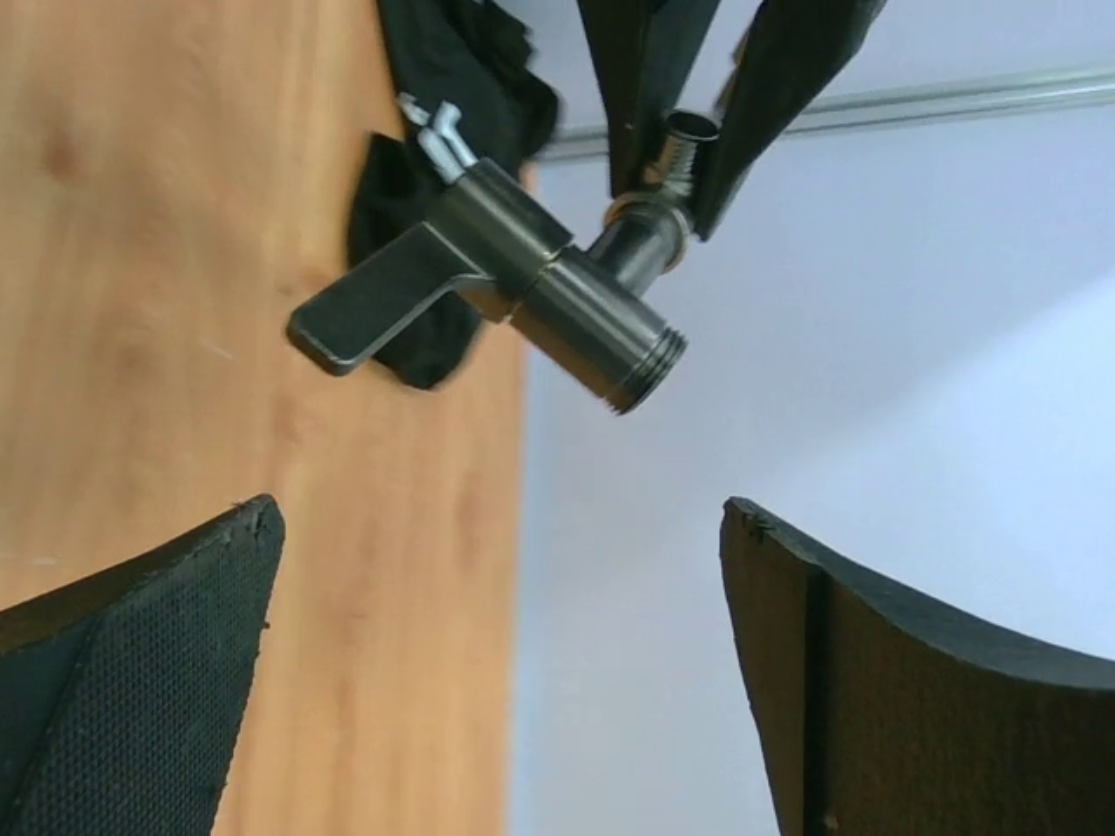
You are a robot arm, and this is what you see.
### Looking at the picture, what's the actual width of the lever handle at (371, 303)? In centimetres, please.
1.7cm

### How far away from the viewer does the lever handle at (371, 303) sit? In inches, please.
6.0in

